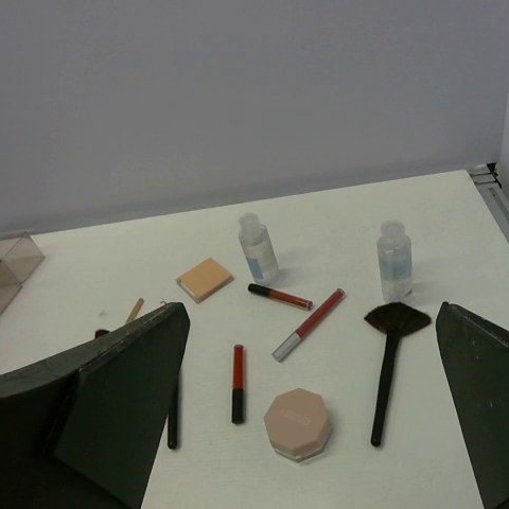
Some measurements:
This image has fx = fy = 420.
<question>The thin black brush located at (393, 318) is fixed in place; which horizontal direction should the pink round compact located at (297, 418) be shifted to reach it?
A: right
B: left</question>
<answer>A: right</answer>
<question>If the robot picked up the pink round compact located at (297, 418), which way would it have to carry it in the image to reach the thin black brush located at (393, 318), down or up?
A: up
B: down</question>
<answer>A: up</answer>
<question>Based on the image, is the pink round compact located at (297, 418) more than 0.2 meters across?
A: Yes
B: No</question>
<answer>B: No</answer>
